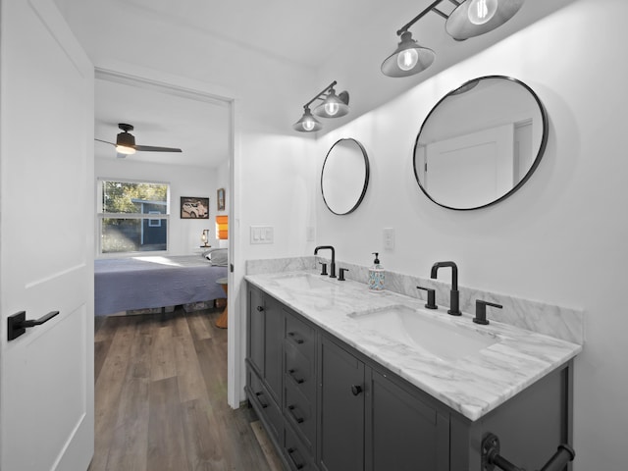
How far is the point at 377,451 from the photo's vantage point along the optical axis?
846mm

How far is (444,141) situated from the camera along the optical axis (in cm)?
130

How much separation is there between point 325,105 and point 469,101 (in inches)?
31.4

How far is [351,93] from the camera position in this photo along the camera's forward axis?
1887 millimetres

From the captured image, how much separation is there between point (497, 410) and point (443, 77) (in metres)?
1.30

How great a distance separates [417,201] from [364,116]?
0.70 meters

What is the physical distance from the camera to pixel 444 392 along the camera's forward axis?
2.08ft

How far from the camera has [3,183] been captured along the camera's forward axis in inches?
34.3

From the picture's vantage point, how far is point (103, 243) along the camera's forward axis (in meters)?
5.42

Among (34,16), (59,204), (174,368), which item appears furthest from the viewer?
(174,368)

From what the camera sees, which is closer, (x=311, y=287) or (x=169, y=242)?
(x=311, y=287)

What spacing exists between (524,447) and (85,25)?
2546 millimetres

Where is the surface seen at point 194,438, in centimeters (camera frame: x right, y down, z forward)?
(-70, 119, 170)

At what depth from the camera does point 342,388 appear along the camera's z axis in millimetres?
995

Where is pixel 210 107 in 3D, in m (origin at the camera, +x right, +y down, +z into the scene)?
(-1.16, -1.44, 3.23)

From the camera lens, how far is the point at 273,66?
2.09 metres

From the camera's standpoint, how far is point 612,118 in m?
0.84

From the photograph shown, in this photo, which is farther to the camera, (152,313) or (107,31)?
(152,313)

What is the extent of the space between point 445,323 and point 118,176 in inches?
244

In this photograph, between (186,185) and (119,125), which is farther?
(186,185)

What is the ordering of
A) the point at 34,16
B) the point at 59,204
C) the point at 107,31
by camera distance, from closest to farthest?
the point at 34,16 < the point at 59,204 < the point at 107,31

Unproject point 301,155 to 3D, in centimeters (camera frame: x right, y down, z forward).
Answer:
(-10, -62, 225)

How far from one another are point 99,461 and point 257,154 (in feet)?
6.55
